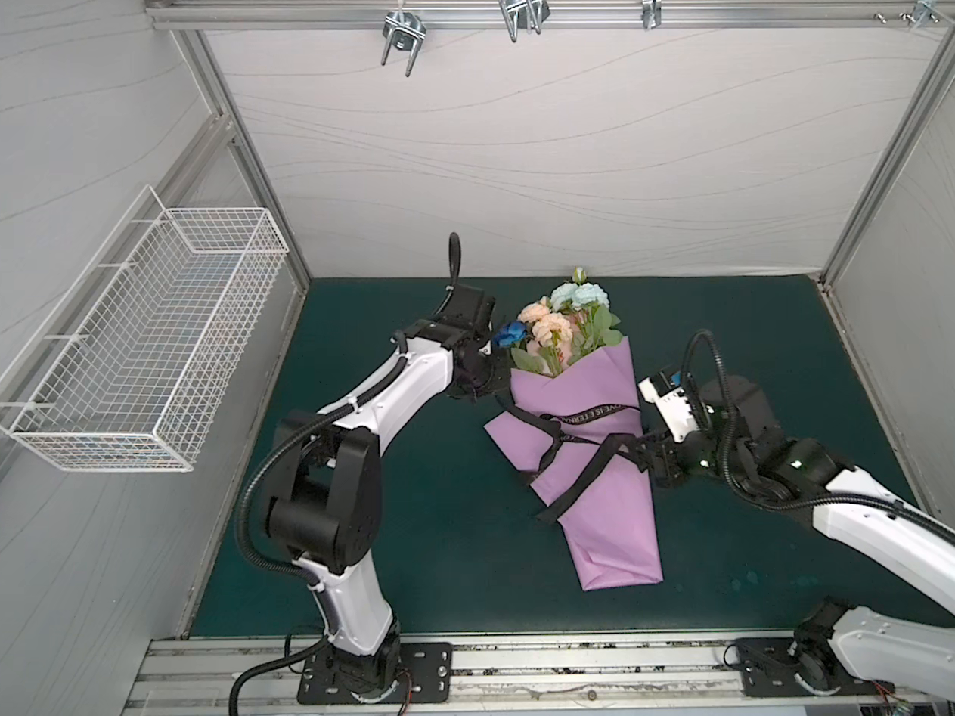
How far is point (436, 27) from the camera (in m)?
0.867
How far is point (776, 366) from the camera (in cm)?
109.4
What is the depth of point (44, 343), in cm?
61.5
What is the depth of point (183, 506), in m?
0.856
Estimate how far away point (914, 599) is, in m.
0.499
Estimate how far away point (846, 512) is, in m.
0.525
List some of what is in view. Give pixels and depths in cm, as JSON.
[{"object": "white wire basket", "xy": [169, 333], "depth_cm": 72.7}, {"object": "aluminium base rail", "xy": [559, 671], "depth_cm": 76.5}, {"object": "metal bracket clamp", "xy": [652, 10], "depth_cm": 80.1}, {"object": "aluminium crossbar rail", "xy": [165, 13], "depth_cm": 78.9}, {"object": "metal bolt clamp", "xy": [925, 3], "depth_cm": 78.3}]
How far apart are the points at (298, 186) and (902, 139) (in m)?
1.130
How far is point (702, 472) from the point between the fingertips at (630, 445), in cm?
13.5
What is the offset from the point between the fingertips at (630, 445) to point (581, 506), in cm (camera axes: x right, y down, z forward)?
-6.7, 10.7, 6.0
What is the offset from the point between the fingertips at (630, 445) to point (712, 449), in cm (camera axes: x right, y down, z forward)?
8.0, -2.2, -12.8
